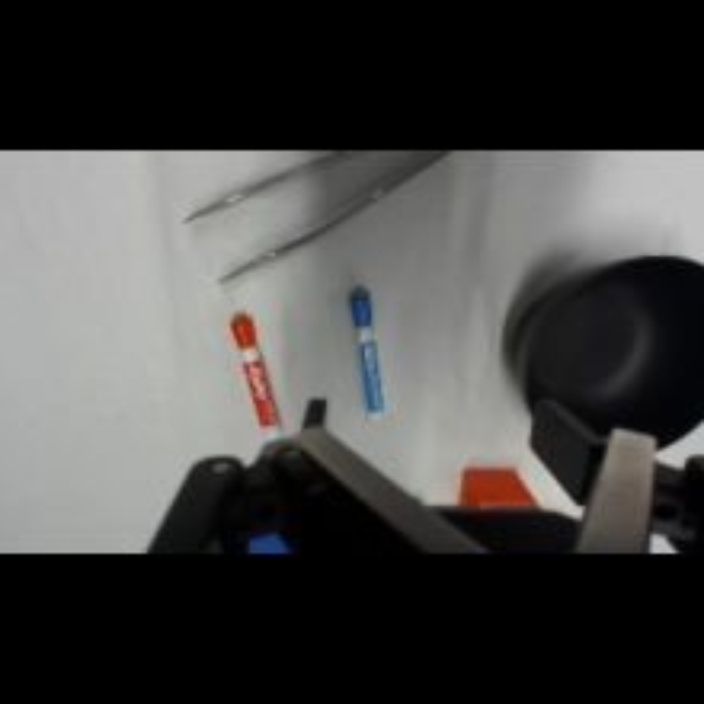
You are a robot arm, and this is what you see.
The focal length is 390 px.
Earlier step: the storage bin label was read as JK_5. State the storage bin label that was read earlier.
JK_5
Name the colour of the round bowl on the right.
Black.
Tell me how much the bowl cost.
Can't tell from the photo.
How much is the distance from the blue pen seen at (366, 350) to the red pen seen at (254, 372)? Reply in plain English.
The segment joining the blue pen seen at (366, 350) and the red pen seen at (254, 372) has a length of 0.105 m.
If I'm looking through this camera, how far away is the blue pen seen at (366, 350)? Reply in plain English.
Looking through the camera, the blue pen seen at (366, 350) is about 0.351 m away.
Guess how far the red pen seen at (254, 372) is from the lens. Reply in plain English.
The distance between the lens and the red pen seen at (254, 372) is 0.357 m.
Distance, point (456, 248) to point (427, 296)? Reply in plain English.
The direct distance between point (456, 248) and point (427, 296) works out to 0.048 m.
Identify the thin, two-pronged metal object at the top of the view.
It looks like a pair of metal tweezers or tongs.
